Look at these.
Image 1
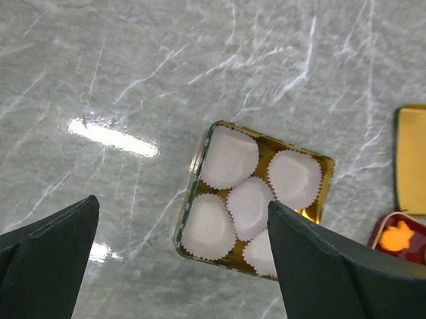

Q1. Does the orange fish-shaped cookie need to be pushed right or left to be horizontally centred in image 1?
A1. left

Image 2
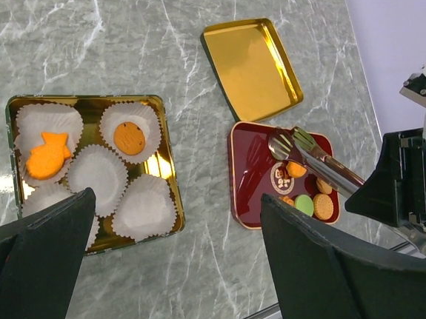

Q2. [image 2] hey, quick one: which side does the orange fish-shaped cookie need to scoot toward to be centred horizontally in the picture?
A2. right

